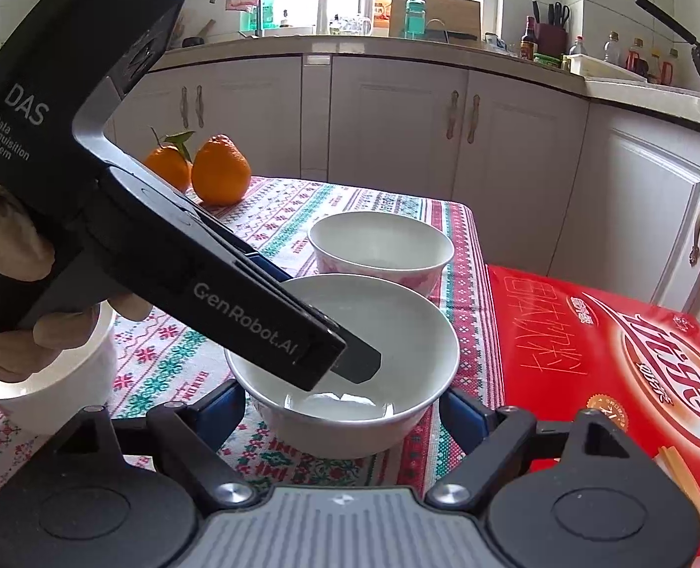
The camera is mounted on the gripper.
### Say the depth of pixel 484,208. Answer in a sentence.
It's roughly 1.067 m from the lens.

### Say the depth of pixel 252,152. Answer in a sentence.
It's roughly 1.102 m from the lens.

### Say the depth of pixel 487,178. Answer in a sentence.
It's roughly 1.018 m from the lens.

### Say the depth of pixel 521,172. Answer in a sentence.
It's roughly 0.983 m from the lens.

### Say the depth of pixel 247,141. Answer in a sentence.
It's roughly 1.082 m from the lens.

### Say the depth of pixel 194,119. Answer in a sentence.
It's roughly 1.060 m from the lens.

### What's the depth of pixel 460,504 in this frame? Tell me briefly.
Roughly 0.051 m.

